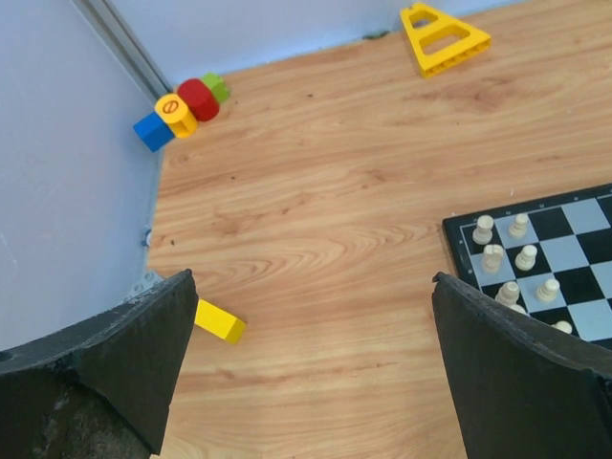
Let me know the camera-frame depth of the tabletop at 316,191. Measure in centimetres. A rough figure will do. 49
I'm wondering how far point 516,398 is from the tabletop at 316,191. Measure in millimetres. 414
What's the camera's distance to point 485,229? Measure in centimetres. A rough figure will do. 37
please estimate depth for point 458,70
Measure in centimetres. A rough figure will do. 52
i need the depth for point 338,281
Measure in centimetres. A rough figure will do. 43
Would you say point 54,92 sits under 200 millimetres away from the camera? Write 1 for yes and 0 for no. 0
